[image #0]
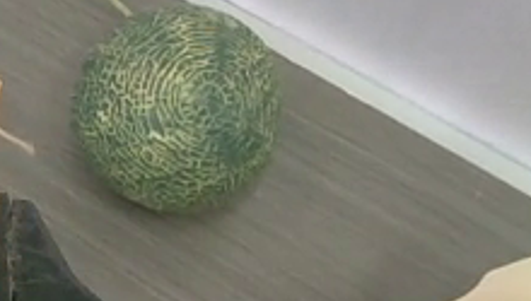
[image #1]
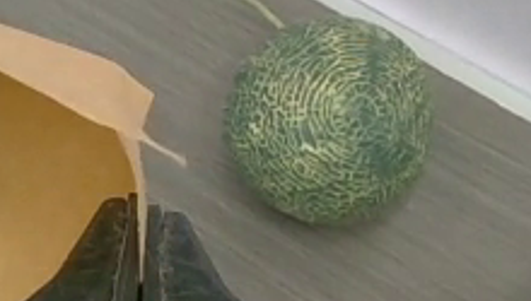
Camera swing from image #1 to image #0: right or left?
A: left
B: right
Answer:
B: right
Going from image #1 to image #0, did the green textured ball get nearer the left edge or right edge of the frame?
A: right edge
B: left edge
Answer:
B: left edge
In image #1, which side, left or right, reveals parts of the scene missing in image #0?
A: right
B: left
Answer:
B: left
